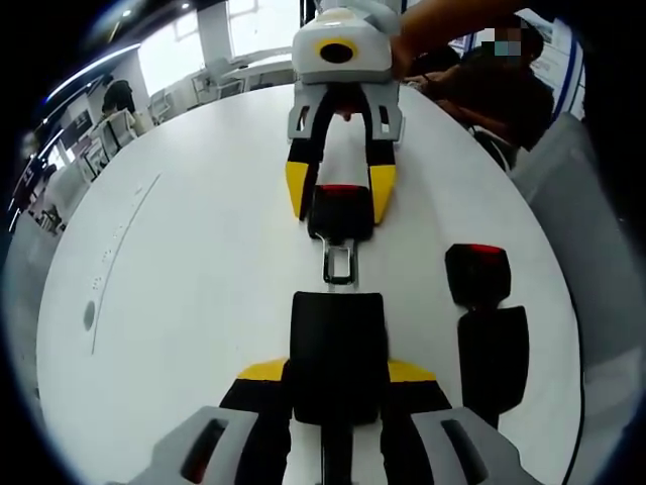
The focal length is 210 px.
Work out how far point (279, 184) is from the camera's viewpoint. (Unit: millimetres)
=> About 209 millimetres.
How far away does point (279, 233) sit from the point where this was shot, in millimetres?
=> It's roughly 175 millimetres from the lens.
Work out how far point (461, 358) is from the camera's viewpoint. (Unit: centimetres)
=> 11.6 centimetres.
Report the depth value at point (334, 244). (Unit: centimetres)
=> 16.0 centimetres, roughly.
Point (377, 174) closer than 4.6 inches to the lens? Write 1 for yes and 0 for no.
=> 0
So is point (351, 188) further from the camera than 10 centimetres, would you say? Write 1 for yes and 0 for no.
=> 1
